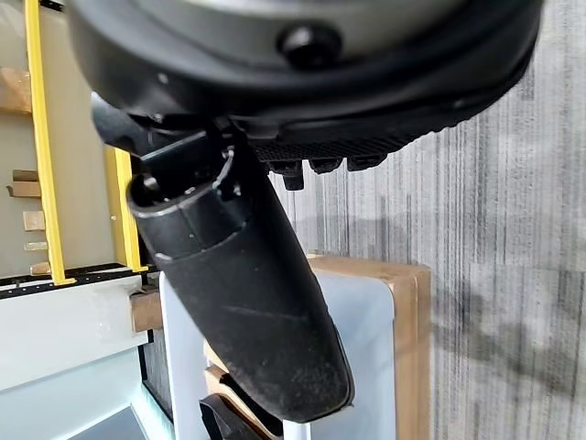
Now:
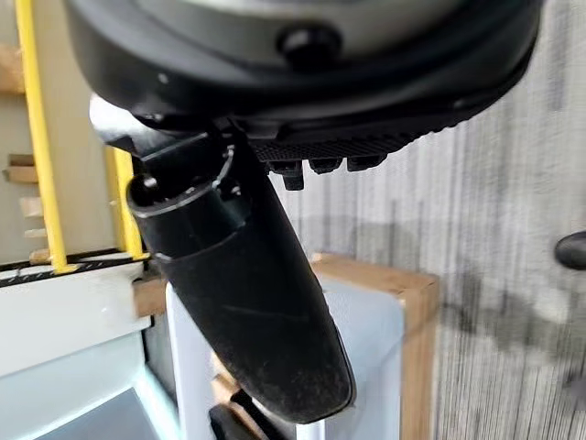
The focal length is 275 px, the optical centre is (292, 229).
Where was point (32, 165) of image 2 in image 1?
[36, 180]
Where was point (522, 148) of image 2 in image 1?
[499, 136]
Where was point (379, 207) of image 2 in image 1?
[370, 204]
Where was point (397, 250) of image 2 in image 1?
[389, 244]
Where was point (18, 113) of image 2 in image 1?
[24, 131]
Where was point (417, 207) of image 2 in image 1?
[405, 201]
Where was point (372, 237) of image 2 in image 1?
[364, 234]
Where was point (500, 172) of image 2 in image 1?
[480, 161]
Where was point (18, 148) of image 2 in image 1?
[23, 165]
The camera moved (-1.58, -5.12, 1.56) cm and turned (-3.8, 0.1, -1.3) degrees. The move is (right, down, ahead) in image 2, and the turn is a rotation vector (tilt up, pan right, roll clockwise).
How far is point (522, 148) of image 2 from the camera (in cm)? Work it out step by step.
Same point in image 1: (499, 136)
Lens distortion: small
With the camera's turn undone = (499, 136) rotated by (3.8, -0.1, 1.3) degrees = (506, 120)
Disparity in y = 120 − 148 = -28 px
Pixels from centre = 120 − 229 = -109 px
Depth = (focal length × move down − pixels from centre × move ahead) ÷ disparity = (275 × (-5.12) − (-109) × 1.56) ÷ (-28) = (-1408 − (-170.04)) ÷ (-28) = -1237.96 ÷ (-28) = 44.2 cm
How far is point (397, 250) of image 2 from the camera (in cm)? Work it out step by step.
Same point in image 1: (389, 244)
Lens distortion: small
With the camera's turn undone = (389, 244) rotated by (3.8, -0.1, 1.3) degrees = (388, 228)
Disparity in y = 228 − 250 = -22 px
Pixels from centre = 228 − 229 = -1 px
Depth = (focal length × move down − pixels from centre × move ahead) ÷ disparity = (275 × (-5.12) − (-1) × 1.56) ÷ (-22) = (-1408 − (-1.56)) ÷ (-22) = -1406.44 ÷ (-22) = 63.9 cm
